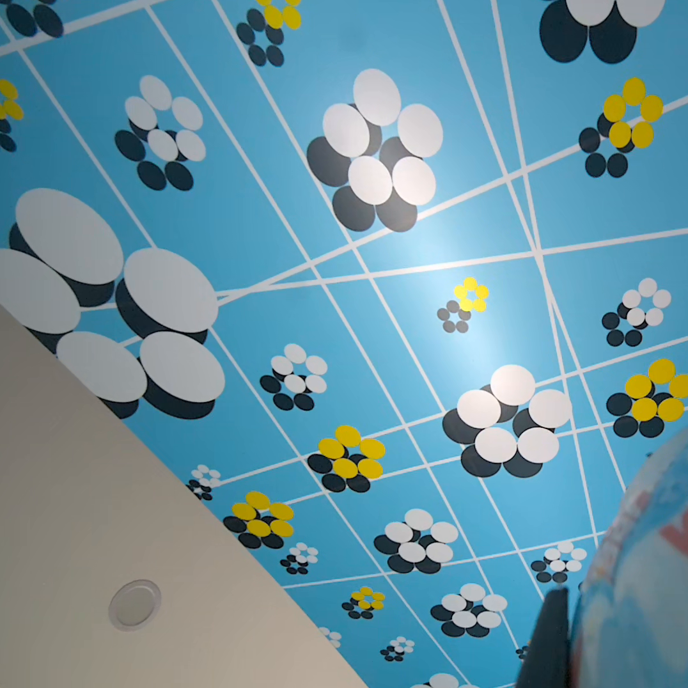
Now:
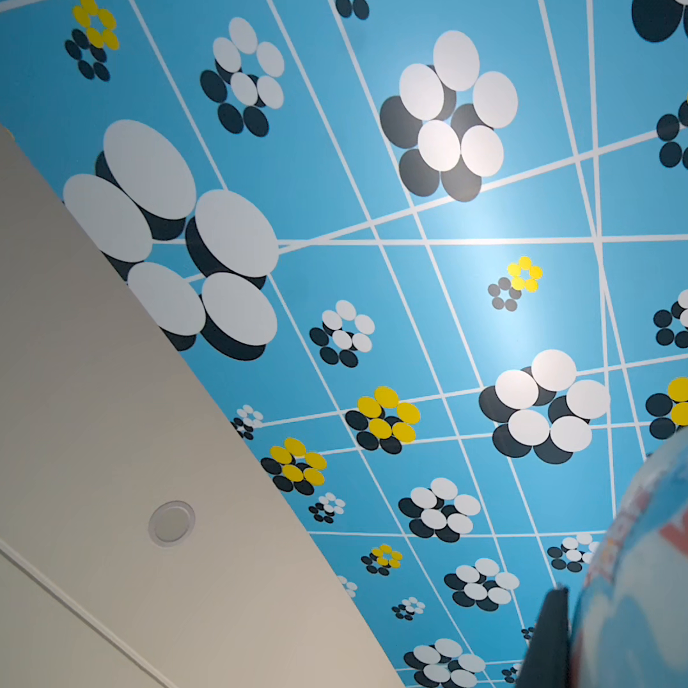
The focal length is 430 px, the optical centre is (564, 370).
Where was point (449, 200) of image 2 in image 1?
[387, 232]
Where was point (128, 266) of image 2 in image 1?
[55, 338]
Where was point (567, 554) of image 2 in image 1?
[551, 566]
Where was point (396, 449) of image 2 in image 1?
[364, 486]
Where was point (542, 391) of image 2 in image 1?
[504, 407]
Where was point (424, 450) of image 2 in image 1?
[393, 483]
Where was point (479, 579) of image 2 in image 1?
[466, 606]
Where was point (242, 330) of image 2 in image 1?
[187, 389]
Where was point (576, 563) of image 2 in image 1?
[561, 573]
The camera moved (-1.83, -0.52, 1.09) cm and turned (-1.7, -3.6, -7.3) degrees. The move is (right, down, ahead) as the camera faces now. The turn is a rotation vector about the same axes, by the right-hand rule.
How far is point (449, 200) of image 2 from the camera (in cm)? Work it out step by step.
Same point in image 1: (387, 232)
Lens distortion: small, but non-square pixels can throw off triangulation
Depth by eye ≈ 43.2 cm
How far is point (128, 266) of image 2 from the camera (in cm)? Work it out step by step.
Same point in image 1: (55, 338)
Lens distortion: small, but non-square pixels can throw off triangulation
Depth by eye ≈ 51.4 cm
